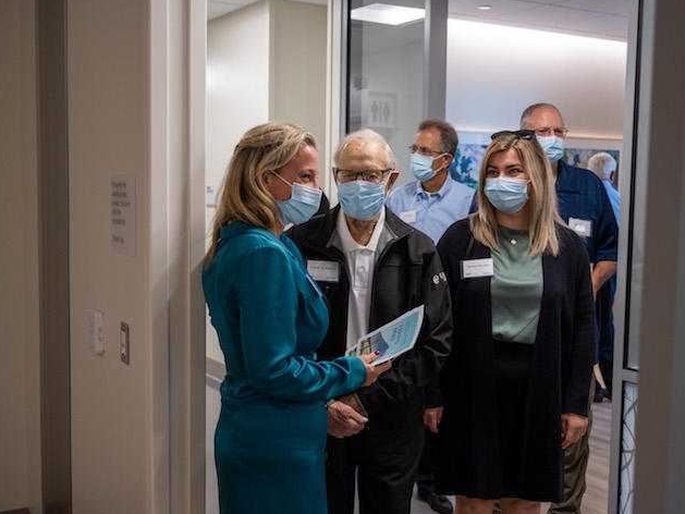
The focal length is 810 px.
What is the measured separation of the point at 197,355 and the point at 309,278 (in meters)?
0.37

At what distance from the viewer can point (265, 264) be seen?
185 centimetres

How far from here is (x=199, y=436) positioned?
2133mm

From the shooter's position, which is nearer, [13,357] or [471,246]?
[471,246]

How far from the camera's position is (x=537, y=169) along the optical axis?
103 inches

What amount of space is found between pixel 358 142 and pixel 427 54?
205 centimetres

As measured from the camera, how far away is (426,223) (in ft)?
13.0

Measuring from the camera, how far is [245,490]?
1988 mm

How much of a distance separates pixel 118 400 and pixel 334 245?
0.79 m

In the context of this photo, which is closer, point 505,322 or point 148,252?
point 148,252

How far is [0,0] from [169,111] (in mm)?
1864

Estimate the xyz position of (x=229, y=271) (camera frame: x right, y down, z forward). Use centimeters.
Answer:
(-26, 3, 188)

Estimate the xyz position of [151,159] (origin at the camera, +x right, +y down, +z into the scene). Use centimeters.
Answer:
(-47, -24, 199)

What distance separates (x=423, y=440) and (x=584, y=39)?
6.83 meters

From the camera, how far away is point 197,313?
2.11 m

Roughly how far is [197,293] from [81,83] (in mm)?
895

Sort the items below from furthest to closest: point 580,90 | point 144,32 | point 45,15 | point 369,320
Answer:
point 580,90 > point 45,15 > point 369,320 > point 144,32

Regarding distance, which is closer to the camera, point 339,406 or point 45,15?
point 339,406

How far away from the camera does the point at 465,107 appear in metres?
7.67

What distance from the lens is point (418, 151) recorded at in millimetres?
4000

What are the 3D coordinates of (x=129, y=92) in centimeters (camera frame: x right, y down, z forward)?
(-56, -44, 212)

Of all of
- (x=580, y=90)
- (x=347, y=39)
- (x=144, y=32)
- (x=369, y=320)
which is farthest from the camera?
(x=580, y=90)

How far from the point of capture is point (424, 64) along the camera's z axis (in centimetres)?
446
